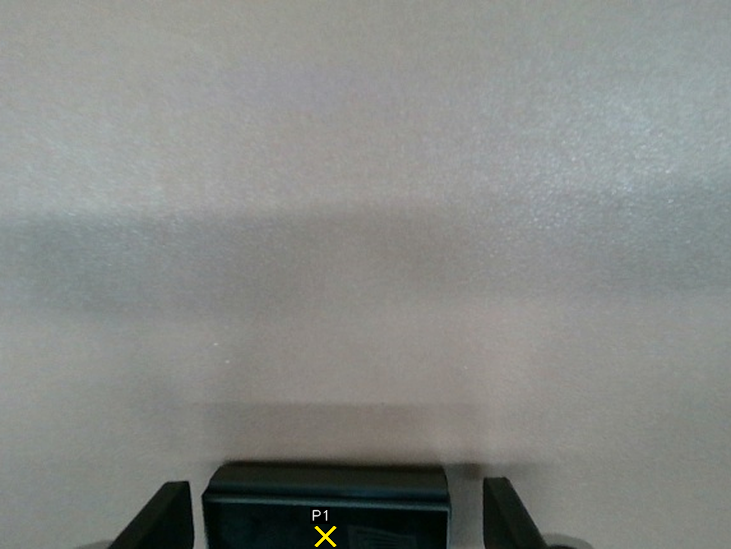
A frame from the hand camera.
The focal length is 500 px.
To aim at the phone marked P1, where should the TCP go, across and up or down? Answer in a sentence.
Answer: Aiming the tool tip at the phone marked P1 without moving forward requires 0.2 cm left and 0.3 cm down.
